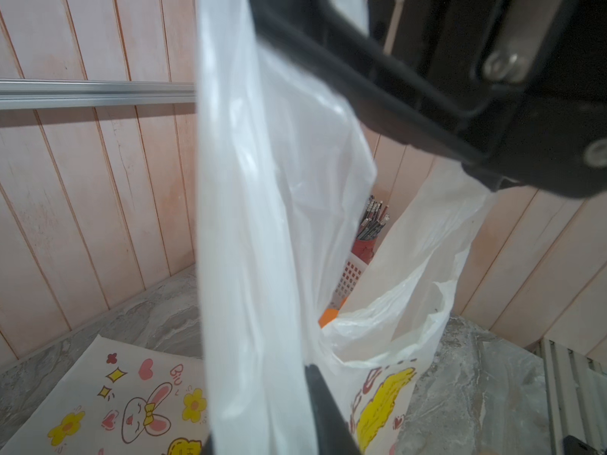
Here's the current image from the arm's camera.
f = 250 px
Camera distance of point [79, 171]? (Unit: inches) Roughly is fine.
roughly 15 inches
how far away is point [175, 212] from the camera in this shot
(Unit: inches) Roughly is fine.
roughly 22 inches
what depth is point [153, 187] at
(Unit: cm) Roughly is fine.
roughly 50 centimetres
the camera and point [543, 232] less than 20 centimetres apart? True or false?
false
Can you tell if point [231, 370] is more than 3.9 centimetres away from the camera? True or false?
true
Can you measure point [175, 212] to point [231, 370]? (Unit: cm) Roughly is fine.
roughly 57 centimetres
